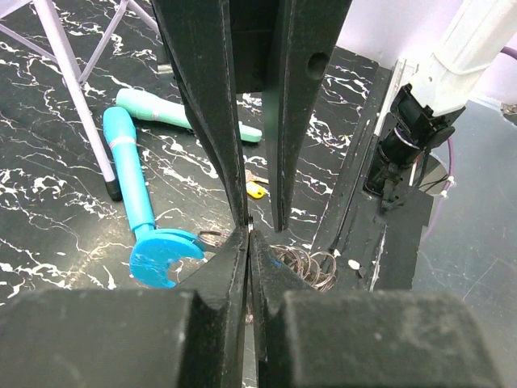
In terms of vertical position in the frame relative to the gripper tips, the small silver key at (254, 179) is further up.
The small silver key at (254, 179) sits 49.4 centimeters from the camera.
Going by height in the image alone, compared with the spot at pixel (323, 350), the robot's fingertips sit higher.
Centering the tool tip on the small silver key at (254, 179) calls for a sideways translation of 0.3 centimeters to the right.
